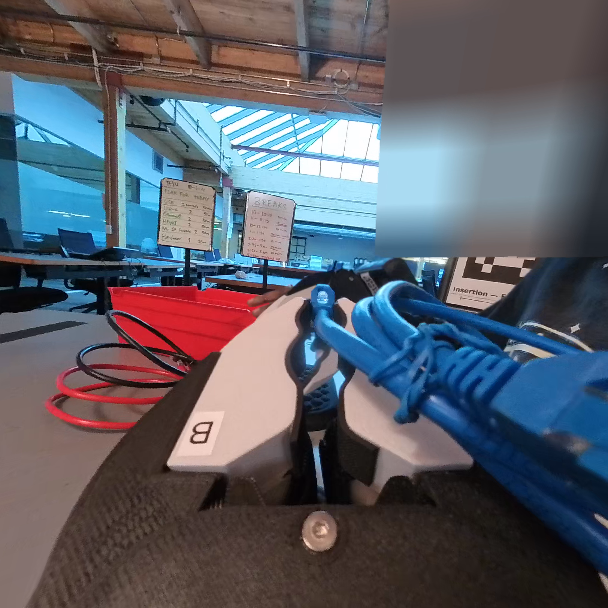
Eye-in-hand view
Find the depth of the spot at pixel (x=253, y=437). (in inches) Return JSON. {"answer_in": 2.7}
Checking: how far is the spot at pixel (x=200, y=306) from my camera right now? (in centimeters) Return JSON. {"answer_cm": 46.8}
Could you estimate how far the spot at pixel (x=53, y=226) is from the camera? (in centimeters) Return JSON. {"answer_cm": 500.4}
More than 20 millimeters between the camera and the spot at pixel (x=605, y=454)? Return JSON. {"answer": true}
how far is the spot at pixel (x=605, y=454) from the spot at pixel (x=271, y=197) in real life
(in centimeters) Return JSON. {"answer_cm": 165.5}
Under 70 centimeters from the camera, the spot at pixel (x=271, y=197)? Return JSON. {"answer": false}
